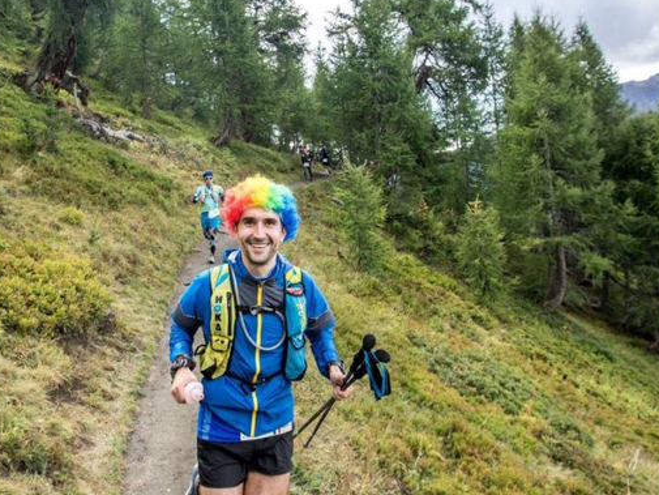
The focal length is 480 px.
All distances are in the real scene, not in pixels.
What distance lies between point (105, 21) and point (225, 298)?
75.2ft

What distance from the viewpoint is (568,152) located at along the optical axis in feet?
75.8

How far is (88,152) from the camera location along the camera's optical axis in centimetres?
1772

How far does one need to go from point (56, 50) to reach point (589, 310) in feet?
103

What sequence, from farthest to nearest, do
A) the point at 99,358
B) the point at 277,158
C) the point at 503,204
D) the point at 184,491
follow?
the point at 277,158 → the point at 503,204 → the point at 99,358 → the point at 184,491

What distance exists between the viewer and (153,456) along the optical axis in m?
5.91

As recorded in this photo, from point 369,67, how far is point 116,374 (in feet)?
72.3

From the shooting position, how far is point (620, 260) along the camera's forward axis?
85.5 ft

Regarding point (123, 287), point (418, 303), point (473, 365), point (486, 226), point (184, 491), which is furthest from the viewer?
point (486, 226)

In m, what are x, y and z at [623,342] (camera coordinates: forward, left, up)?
(24.59, -16.57, -5.35)

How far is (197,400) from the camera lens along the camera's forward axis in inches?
122

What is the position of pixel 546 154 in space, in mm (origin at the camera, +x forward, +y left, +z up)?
(22647, -10652, 4520)

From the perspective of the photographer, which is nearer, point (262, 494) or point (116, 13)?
point (262, 494)

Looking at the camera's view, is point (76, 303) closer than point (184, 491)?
No

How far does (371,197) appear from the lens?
60.6 feet

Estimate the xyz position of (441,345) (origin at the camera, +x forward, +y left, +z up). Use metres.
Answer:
(14.11, -3.46, -3.01)

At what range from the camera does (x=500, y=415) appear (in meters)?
10.5

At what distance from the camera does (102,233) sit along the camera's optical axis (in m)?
12.5

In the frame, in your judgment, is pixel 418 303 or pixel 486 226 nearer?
pixel 418 303

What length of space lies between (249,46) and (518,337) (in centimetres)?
2417

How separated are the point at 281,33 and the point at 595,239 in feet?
96.4

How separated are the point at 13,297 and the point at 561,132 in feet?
74.6

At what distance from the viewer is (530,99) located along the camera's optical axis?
906 inches
